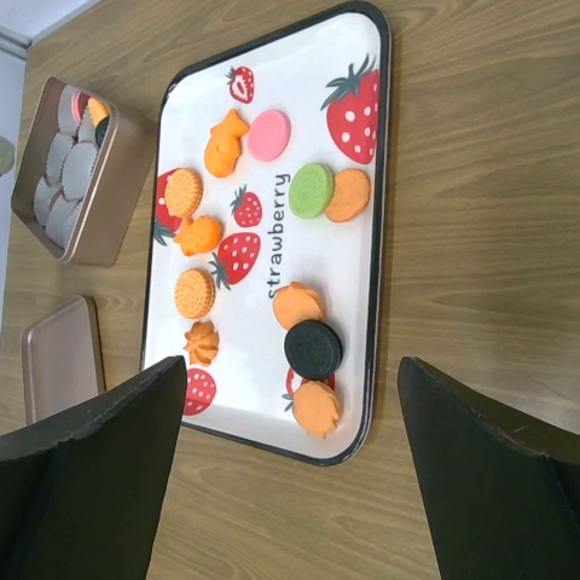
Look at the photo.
(1) If a card slides sideways across the lens and the green cookie located at (309,193) is still visible after the round orange biscuit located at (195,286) is hidden, which side did the card come from, left or right?
Solution: Left.
(2) Would tapping the round orange biscuit from the left move it closer to the middle of the image?
Solution: Yes.
